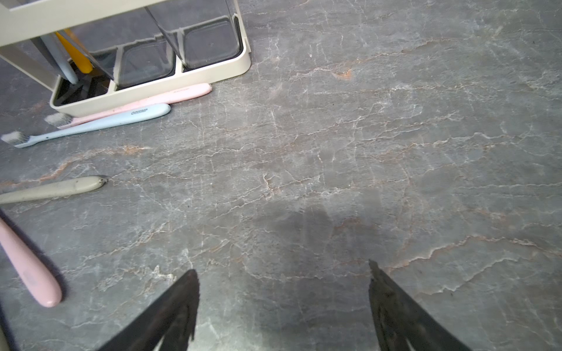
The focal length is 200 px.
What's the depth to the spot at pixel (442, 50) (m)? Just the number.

0.213

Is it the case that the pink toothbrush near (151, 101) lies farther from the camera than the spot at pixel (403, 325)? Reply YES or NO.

YES

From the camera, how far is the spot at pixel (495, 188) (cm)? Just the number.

15.6

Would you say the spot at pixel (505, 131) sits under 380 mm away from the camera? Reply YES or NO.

YES

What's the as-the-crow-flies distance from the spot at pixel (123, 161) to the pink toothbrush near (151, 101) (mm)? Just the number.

68

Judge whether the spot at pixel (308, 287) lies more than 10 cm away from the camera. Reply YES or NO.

YES

